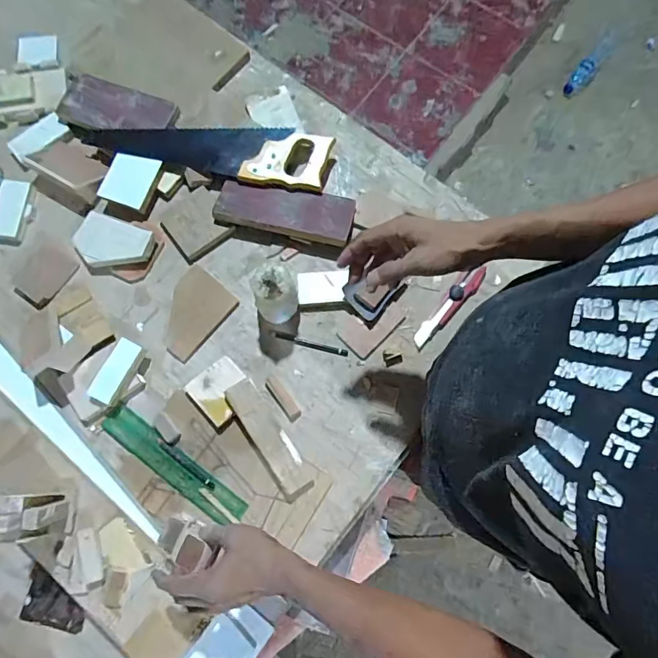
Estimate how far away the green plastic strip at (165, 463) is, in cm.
65.9
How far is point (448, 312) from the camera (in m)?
0.698
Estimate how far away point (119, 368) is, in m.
0.659
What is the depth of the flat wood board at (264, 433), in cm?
65.4
